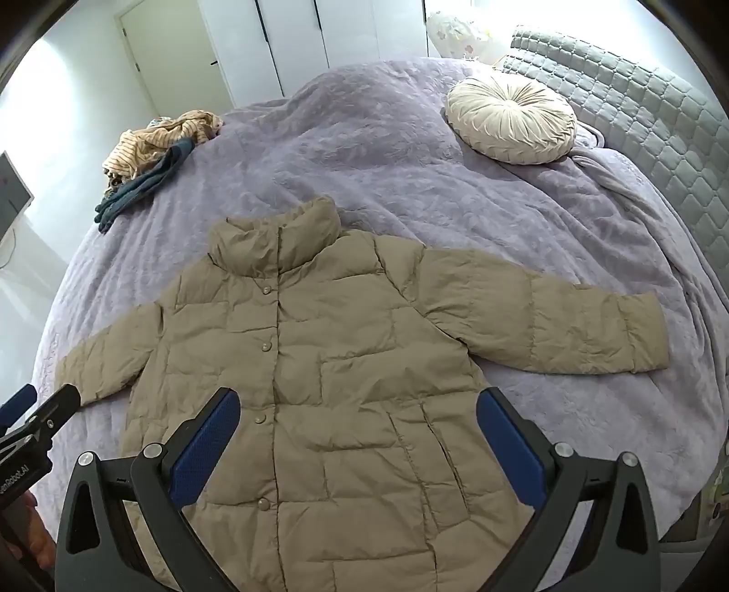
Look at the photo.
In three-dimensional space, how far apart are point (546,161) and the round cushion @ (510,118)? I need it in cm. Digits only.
13.2
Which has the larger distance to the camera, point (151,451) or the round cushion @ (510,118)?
round cushion @ (510,118)
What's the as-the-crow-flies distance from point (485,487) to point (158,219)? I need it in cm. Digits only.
87.6
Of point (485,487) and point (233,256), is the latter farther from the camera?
Yes
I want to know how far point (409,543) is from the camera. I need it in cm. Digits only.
19.8
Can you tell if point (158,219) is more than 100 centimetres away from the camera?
No
